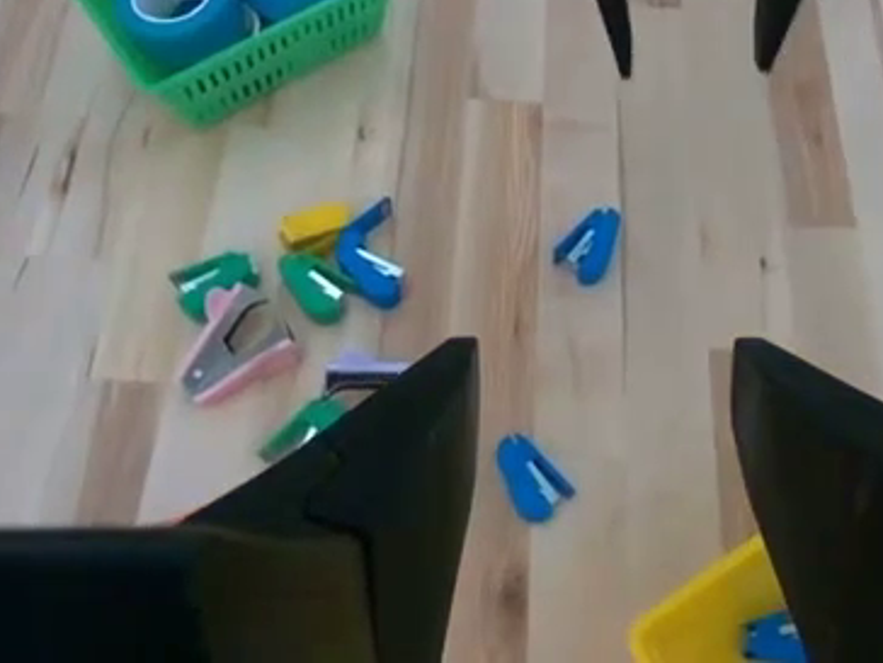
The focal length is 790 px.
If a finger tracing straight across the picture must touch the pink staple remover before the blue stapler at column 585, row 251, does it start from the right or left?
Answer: left
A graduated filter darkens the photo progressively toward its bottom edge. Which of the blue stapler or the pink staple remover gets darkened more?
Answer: the pink staple remover
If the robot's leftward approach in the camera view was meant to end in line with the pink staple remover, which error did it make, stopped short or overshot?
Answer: stopped short
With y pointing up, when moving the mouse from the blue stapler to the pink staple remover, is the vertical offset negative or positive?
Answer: negative
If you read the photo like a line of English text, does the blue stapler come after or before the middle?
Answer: after
